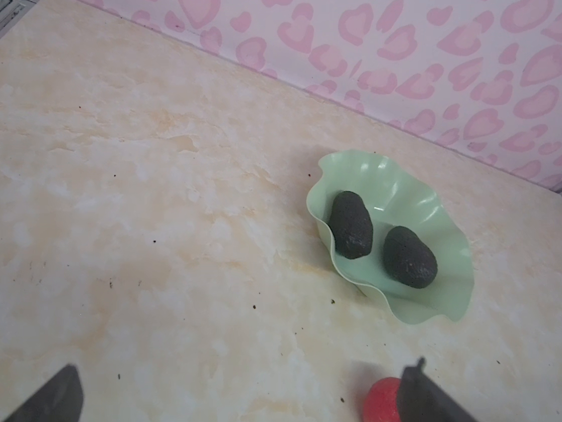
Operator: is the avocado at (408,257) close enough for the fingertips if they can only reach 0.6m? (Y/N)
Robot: Y.
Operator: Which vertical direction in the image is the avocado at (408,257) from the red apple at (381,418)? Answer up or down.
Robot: Up.
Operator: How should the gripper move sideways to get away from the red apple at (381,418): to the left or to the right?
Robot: Left.
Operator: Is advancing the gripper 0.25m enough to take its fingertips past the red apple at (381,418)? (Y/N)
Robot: Y.
